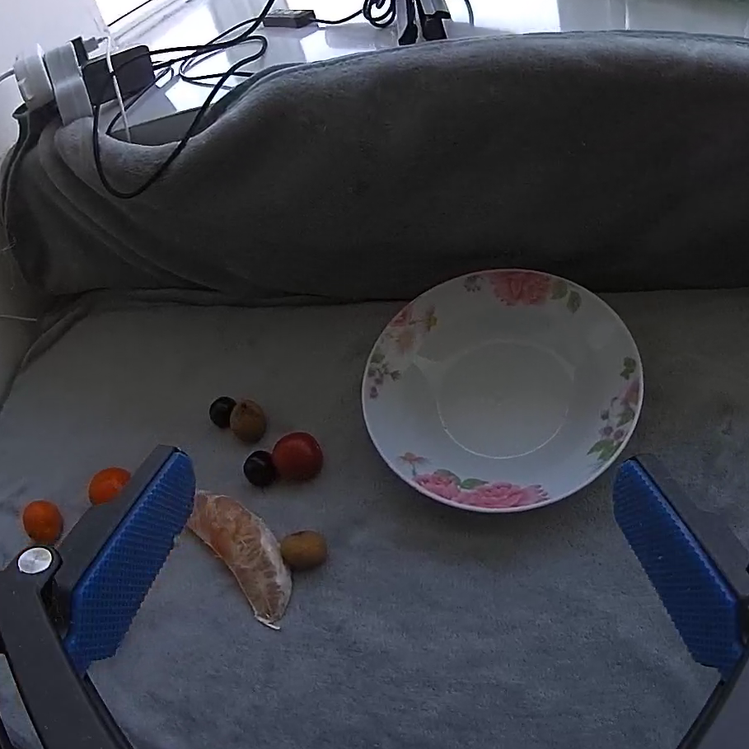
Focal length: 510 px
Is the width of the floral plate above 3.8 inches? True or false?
True

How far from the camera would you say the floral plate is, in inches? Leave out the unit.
13.3

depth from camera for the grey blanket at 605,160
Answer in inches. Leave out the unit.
11.2

